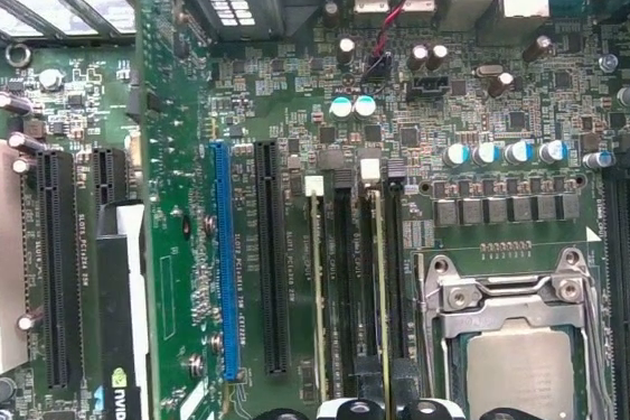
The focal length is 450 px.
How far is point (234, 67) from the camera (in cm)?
18.0
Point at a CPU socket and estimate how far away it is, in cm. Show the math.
Location: (522, 370)
Edges: (422, 354), (603, 344)
Size in the image = sqrt((603 - 422)**2 + (354 - 344)**2) = 181 px
Actual size ~ 7.7 cm
Depth = focal length * actual size / size in the image = 450 * 7.7 / 181 = 19.1 cm
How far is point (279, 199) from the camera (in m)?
0.172
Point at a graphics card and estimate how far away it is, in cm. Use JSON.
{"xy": [118, 301], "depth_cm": 10.8}
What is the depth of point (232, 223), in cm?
17.7
